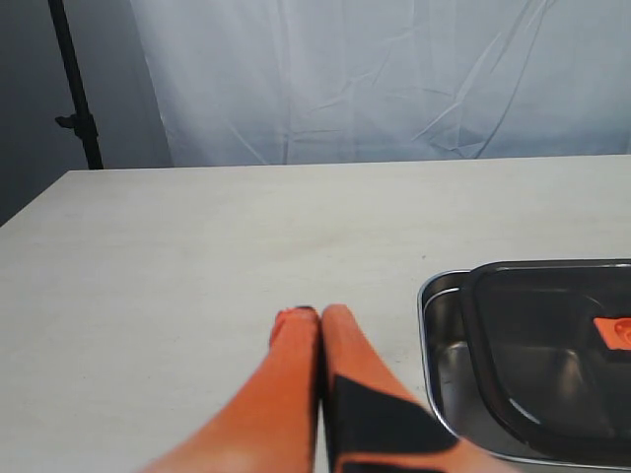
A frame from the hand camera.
### If you measured from the camera, would the box located at (x=444, y=335) or point (x=360, y=86) be closer?
the box located at (x=444, y=335)

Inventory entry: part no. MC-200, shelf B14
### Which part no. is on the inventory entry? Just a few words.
MC-200

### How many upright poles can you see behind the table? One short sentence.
There is one upright pole.

### Depth reading at the black stand located at (x=78, y=89) in m?
0.68 m

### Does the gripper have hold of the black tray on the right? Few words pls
No, not holding the tray

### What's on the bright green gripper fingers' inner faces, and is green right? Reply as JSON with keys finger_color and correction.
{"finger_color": "orange", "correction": "The gripper fingers are orange with black parts, not green."}

